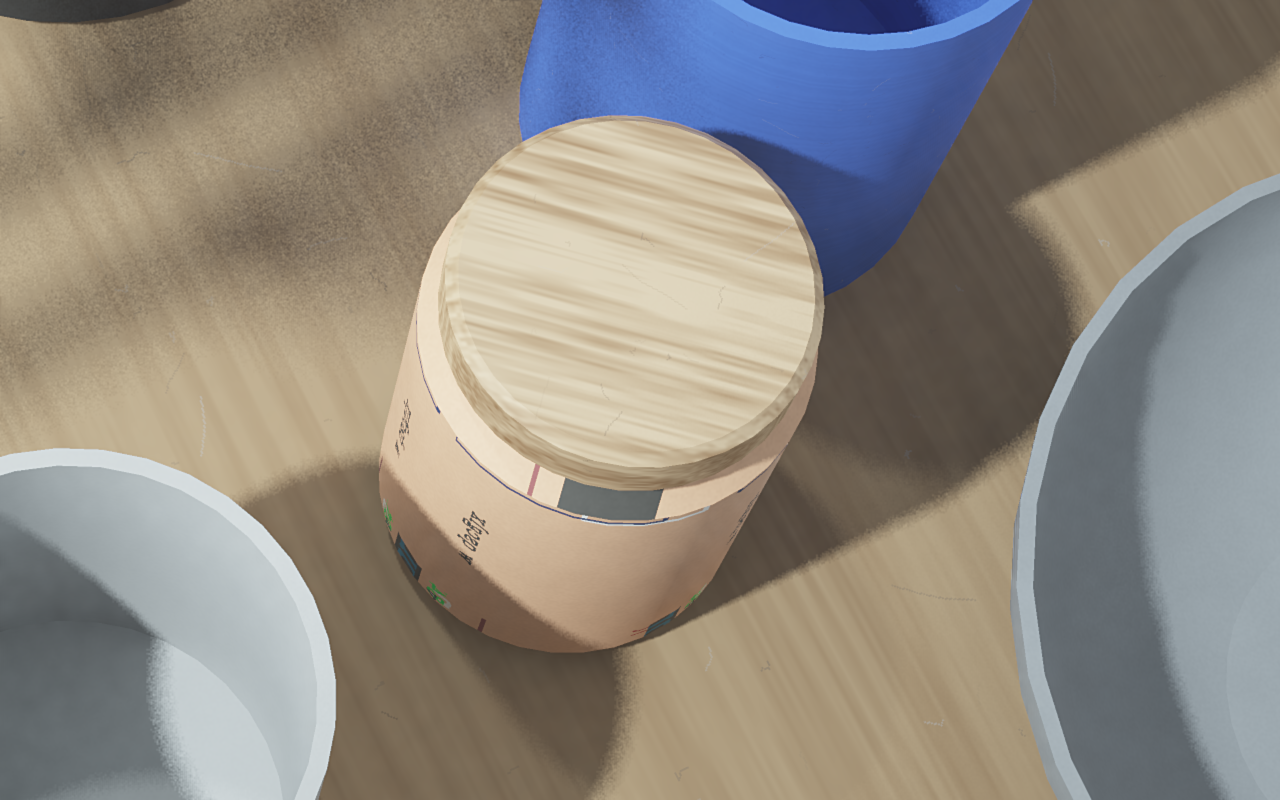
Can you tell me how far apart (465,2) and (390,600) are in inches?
5.11

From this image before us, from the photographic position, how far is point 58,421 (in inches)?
24.92

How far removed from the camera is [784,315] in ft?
1.822

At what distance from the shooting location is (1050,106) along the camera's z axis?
694 mm

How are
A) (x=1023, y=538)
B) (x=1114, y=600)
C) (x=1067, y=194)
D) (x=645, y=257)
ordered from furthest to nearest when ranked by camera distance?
(x=1067, y=194) → (x=1114, y=600) → (x=1023, y=538) → (x=645, y=257)

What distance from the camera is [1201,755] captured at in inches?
25.18

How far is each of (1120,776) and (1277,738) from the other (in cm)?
4.0

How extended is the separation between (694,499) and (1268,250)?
0.485ft

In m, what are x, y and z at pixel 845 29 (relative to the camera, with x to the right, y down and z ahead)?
(0.042, -0.076, 0.688)

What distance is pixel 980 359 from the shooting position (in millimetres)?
669

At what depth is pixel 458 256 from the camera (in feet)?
1.804

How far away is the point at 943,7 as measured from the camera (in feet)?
2.165

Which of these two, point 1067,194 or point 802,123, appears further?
point 1067,194

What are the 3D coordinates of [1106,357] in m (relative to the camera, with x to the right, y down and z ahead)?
(0.088, -0.008, 0.626)

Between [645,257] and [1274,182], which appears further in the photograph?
[1274,182]

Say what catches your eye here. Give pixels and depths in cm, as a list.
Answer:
- jar (598, 381): 54.5 cm

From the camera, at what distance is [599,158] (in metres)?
0.561

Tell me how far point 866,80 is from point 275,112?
14.5 cm
